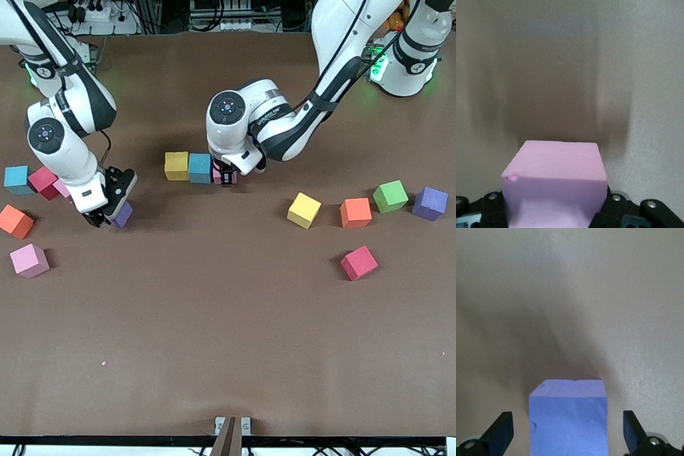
distance from fingertips to the purple block at (x=568, y=422), in millimeters?

approx. 23mm

